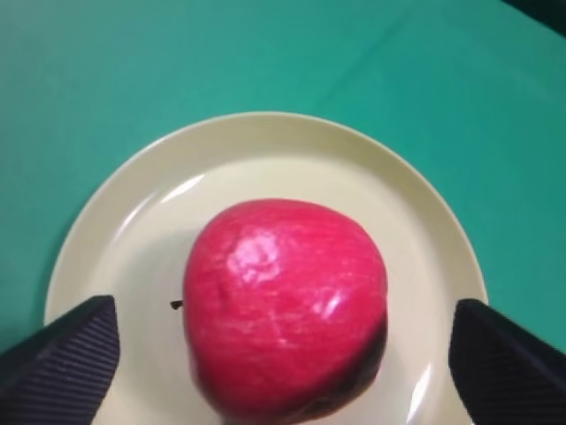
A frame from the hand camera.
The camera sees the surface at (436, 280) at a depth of 194 millimeters.
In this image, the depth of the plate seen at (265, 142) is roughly 213 millimeters.
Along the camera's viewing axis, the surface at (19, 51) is 238 millimeters out.
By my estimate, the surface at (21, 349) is 89 millimeters from the camera.
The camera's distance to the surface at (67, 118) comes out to 222 millimeters.
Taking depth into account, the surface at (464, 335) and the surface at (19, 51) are 256 millimeters apart.
